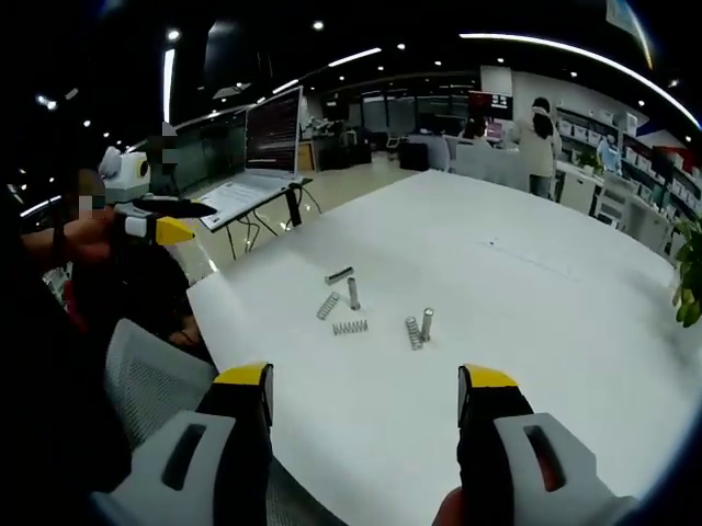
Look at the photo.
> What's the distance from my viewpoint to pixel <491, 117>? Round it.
It's 230 cm away.
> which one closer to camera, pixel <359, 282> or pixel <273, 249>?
pixel <359, 282>
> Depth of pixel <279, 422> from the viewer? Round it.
Looks like 22 cm.
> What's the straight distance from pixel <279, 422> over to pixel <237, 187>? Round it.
They're about 62 cm apart.
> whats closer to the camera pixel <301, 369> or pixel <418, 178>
That's pixel <301, 369>.
